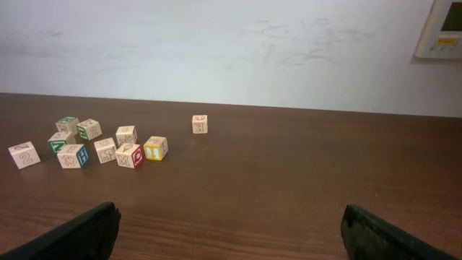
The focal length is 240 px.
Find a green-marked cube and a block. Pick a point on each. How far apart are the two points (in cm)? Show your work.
Green-marked cube: pixel (63, 138), depth ≈ 42.3 cm
Block: pixel (23, 152), depth ≈ 38.5 cm
Offset in the image plane ≈ 4.5 cm
Depth offset = 42.3 − 38.5 = 3.8 cm
Distance = √(offset in the image plane² + depth offset²) = √(4.5² + 3.8²) = 5.9 cm
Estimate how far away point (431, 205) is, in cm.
32.6
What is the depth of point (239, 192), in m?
0.347
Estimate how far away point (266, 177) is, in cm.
37.7
